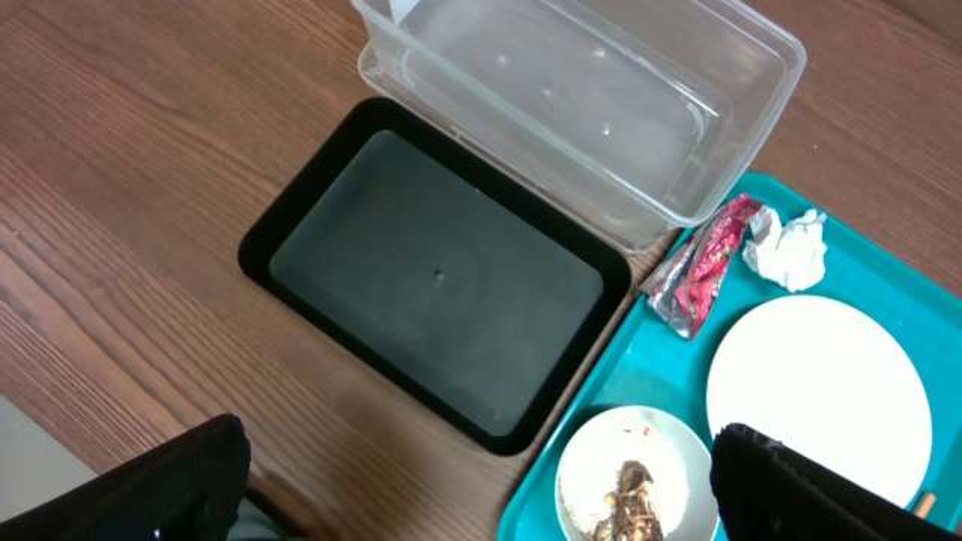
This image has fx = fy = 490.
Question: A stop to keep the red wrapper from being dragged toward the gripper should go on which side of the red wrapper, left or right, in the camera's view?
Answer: left

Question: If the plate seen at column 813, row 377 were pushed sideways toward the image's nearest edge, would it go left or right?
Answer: right

